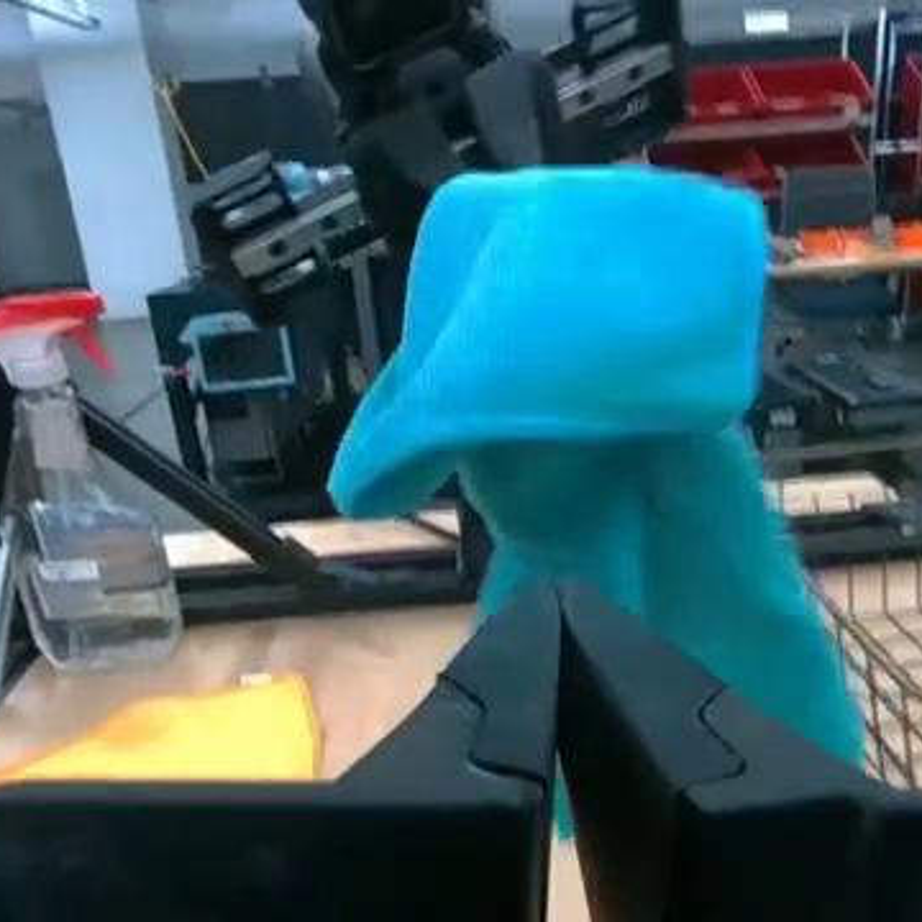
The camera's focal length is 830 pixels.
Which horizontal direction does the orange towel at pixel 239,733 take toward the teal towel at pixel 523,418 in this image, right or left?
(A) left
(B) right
B
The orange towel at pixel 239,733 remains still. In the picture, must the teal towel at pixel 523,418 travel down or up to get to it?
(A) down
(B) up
A
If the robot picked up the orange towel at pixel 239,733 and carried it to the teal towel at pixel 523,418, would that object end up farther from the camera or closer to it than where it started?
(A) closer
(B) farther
A
